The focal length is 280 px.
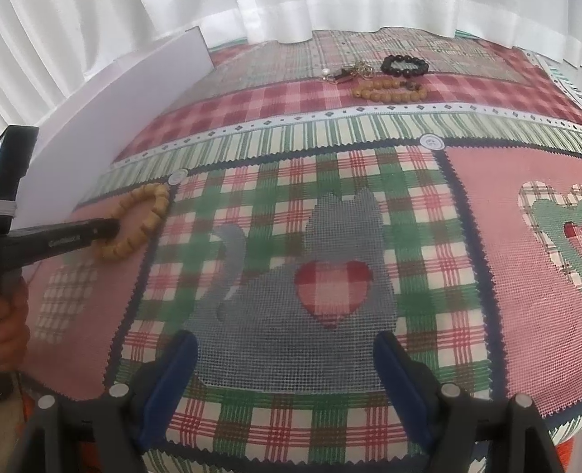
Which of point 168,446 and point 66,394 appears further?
point 66,394

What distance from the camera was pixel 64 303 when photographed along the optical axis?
20.6 centimetres

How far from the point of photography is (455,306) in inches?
5.47

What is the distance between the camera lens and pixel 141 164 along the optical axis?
30.0cm

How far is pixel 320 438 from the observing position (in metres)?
0.11

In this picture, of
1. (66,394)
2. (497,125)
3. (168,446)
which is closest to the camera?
(168,446)

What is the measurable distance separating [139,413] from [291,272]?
0.421 feet

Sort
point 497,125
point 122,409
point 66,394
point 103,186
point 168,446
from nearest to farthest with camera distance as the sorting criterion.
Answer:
point 122,409 < point 168,446 < point 66,394 < point 497,125 < point 103,186

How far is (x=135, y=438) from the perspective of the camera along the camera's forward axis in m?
0.05

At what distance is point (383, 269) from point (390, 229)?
0.102ft

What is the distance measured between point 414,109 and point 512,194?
0.13 m

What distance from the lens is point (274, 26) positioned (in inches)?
17.10

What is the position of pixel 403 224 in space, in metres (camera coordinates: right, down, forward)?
(0.076, -0.009, 0.178)

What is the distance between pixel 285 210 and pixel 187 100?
0.997 feet

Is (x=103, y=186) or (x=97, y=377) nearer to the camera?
(x=97, y=377)

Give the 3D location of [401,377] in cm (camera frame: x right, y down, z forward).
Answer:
(3.8, 4.6, 7.9)

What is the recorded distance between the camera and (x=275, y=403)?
0.13 metres

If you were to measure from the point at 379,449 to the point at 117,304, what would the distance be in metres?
0.21

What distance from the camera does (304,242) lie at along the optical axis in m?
0.19

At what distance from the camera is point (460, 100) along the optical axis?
0.25m

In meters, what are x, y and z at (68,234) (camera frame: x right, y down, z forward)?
(-0.154, -0.004, 0.148)

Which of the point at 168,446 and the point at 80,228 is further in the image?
the point at 80,228

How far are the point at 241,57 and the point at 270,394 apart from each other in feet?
1.78
